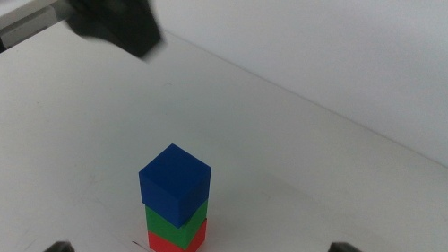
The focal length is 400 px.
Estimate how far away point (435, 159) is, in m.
0.596
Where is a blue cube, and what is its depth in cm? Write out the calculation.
Pixel: (176, 175)
Edge pixels: (148, 164), (202, 203)
Size in the image = sqrt((202 - 148)^2 + (203 - 164)^2) = 67 px
True size ≈ 6.9 cm
Depth = focal length * true size / size in the image = 400 * 6.9 / 67 = 41.2 cm
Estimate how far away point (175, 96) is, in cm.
67.6
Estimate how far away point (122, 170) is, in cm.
57.1
